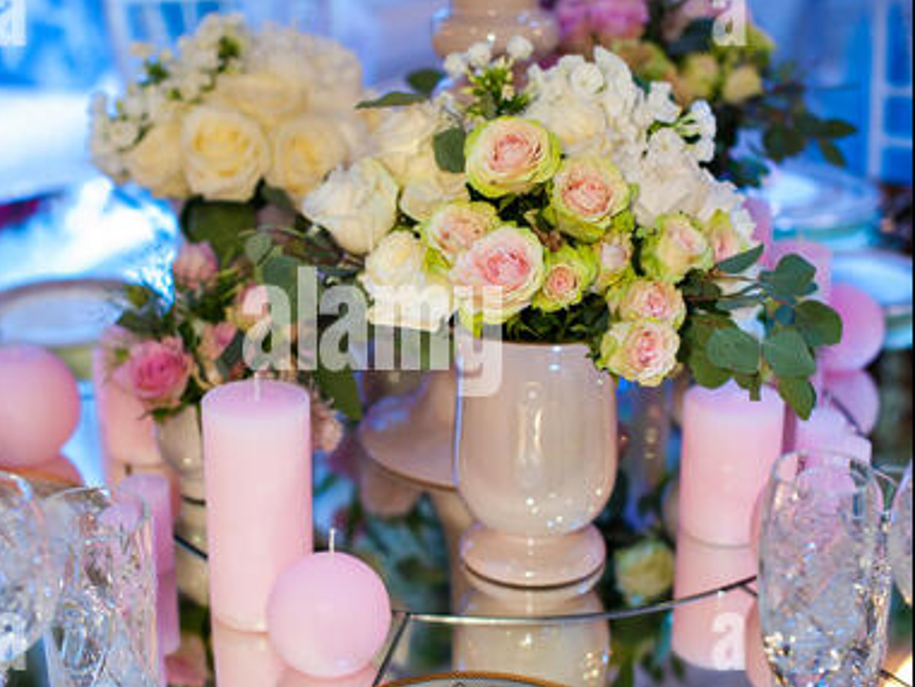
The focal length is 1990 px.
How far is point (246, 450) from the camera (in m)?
1.25
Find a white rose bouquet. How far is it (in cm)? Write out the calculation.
Position in the image: (572, 226)
Edge pixels: (375, 145), (836, 332)
Span in pixels = √((836 − 375)² + (332 − 145)²) = 497 px
Real span ≈ 30.6 cm
Depth = focal length × real span / span in pixels = 1990 × 30.6 / 497 = 122.5 cm
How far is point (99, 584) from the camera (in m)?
1.14
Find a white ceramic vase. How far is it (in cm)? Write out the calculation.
Position in the image: (534, 460)
Edge pixels: (529, 344), (539, 587)
Span in pixels = √((539 − 529)² + (587 − 344)²) = 243 px
Real span ≈ 15.8 cm
Depth = focal length × real span / span in pixels = 1990 × 15.8 / 243 = 129.4 cm
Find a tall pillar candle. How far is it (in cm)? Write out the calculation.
Position in the image: (255, 493)
Edge pixels: (246, 628), (262, 380)
Span in pixels = √((262 − 246)² + (628 − 380)²) = 249 px
Real span ≈ 15.7 cm
Depth = focal length × real span / span in pixels = 1990 × 15.7 / 249 = 125.5 cm
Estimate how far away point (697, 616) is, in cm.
128.2
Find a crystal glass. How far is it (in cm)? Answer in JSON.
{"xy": [824, 575], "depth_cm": 114.4}
